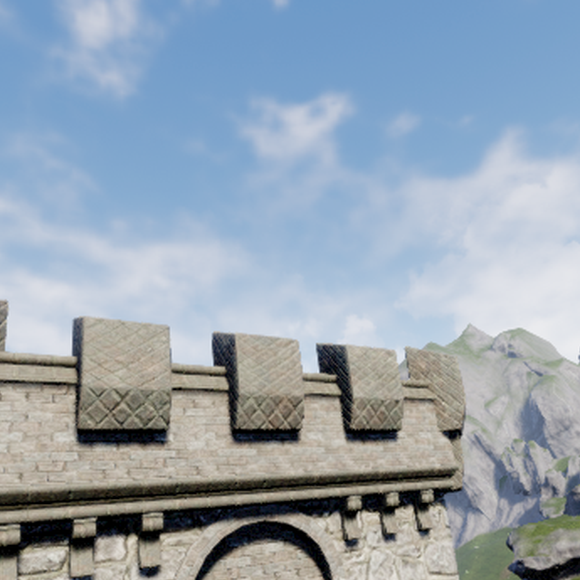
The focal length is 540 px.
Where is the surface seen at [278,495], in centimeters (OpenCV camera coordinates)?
(-20, 392, 973)

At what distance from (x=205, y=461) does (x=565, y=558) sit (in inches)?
2037

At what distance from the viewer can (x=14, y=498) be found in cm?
794

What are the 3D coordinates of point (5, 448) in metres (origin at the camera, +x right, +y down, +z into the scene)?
(-4.11, 2.41, 8.20)

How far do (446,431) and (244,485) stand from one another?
5.24 m

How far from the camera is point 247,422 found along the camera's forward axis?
9729 millimetres

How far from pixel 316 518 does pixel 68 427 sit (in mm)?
4909

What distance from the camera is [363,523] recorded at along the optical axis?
10.7 metres

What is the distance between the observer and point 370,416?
10969 millimetres

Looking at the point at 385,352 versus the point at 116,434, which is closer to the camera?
the point at 116,434

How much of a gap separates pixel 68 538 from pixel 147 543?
117 centimetres

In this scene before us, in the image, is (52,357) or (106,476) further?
(52,357)

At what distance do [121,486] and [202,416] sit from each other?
1819 mm

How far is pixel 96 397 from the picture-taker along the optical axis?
341 inches

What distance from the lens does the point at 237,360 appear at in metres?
10.0

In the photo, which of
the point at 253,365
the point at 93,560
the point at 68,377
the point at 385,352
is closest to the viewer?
the point at 93,560

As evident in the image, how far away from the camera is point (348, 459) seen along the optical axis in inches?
420

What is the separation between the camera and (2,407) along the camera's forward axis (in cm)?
845

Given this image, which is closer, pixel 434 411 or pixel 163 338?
pixel 163 338

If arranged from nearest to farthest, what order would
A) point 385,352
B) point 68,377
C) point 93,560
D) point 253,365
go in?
point 93,560, point 68,377, point 253,365, point 385,352

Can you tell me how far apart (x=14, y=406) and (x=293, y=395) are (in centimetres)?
453

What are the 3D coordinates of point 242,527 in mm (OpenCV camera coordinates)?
(-884, 4620, 9950)

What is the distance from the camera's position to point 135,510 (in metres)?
8.57
